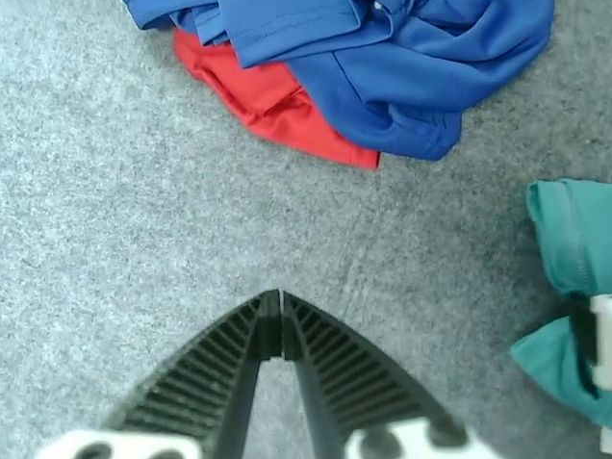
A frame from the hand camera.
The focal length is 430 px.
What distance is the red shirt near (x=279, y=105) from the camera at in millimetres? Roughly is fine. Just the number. 274
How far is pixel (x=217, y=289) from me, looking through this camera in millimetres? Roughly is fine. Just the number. 284
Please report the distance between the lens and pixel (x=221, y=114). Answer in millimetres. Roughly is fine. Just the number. 294
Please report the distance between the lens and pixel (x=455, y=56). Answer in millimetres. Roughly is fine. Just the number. 239
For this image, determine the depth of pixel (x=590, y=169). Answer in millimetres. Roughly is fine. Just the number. 269
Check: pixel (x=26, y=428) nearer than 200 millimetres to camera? No
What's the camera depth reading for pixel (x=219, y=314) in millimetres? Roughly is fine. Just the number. 283
